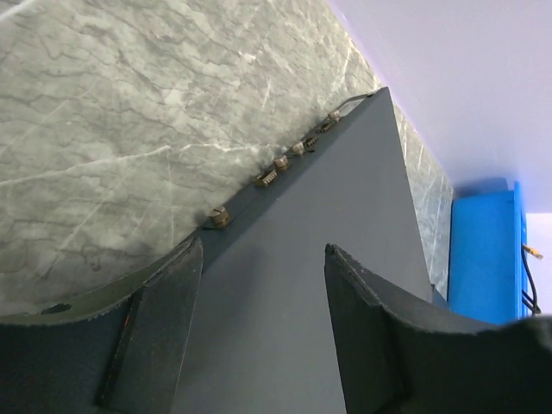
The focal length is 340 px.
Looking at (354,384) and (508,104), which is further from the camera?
(508,104)

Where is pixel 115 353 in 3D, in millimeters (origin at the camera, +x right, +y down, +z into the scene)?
(-35, 32, 74)

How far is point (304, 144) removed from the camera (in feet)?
0.876

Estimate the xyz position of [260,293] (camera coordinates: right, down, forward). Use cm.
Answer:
(-0.7, 4.5, 18.1)

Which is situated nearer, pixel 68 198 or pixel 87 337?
pixel 87 337

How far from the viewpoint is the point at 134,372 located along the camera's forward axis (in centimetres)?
8.4

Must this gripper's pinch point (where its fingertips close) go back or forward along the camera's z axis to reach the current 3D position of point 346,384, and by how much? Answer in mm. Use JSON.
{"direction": "back", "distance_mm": 41}

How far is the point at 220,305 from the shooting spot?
0.158m

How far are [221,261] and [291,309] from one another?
0.066 m

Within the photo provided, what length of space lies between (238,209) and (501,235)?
0.652m

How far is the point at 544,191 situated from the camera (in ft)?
2.431

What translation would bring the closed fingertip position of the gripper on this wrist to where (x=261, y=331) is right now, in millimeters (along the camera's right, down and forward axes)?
(-1, 48, 31)

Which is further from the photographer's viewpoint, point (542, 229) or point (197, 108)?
point (542, 229)

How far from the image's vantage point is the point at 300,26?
0.963ft

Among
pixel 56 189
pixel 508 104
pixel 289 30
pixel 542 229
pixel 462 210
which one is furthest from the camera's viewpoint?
pixel 542 229

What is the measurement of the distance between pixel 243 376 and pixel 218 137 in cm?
14.1

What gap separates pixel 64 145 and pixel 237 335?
0.119 metres

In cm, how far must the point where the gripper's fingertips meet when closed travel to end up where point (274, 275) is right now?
4.5

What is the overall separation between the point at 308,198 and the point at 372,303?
5.45 inches

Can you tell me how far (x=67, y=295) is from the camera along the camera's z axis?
0.148 m

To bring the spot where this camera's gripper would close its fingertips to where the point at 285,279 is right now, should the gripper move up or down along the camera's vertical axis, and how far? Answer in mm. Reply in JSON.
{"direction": "down", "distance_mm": 24}

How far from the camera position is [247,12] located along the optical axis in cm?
24.1

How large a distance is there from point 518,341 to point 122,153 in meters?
0.173

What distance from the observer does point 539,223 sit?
86.7cm

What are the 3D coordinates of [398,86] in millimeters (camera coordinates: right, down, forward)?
(169, -167, 457)

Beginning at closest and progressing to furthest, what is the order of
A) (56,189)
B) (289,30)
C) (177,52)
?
(56,189) → (177,52) → (289,30)

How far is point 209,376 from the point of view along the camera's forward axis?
152 mm
